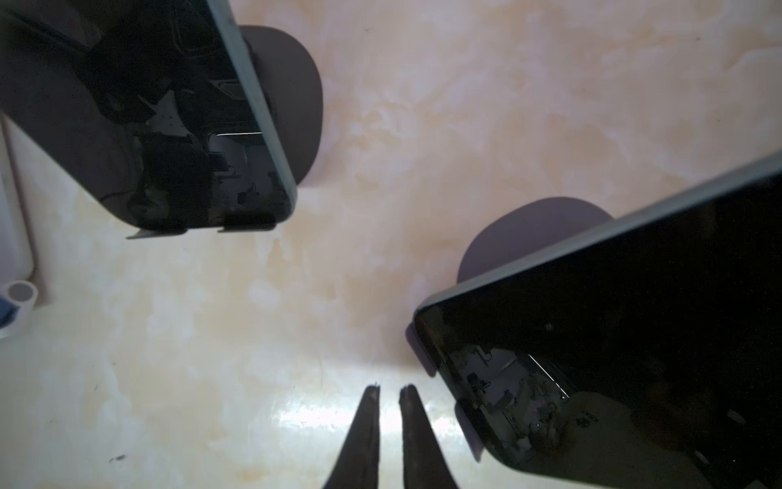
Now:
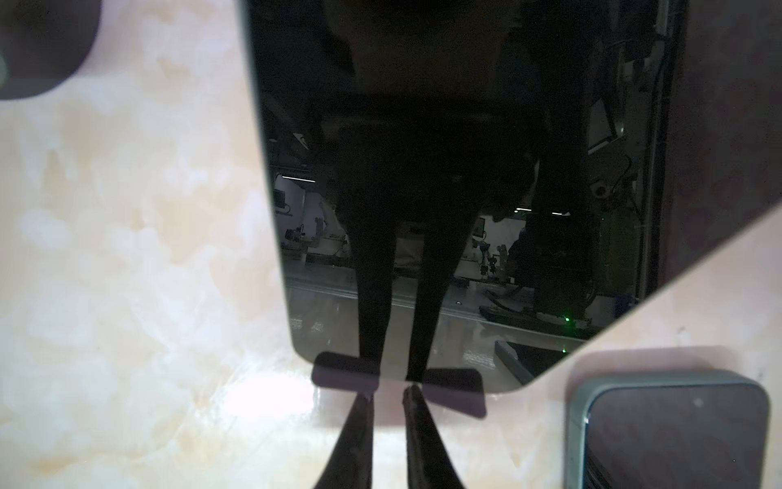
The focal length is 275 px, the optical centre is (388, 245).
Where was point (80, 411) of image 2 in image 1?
[274, 435]
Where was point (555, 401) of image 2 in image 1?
hidden
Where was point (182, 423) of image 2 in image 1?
hidden
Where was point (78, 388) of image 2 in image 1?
[275, 417]
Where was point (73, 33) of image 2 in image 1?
[300, 159]
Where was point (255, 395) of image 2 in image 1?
hidden
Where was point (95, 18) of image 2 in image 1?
[315, 148]
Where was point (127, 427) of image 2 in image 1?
[308, 451]
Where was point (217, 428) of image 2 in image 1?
hidden
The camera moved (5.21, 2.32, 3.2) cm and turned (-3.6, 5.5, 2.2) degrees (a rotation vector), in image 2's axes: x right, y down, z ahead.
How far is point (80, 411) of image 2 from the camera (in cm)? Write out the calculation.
In image 1: (274, 435)
Lens distortion: small, but non-square pixels can throw off triangulation
Estimated depth ≈ 10.6 cm
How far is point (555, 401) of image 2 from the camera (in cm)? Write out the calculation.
In image 1: hidden, so can't triangulate
Estimated depth ≈ 11.0 cm
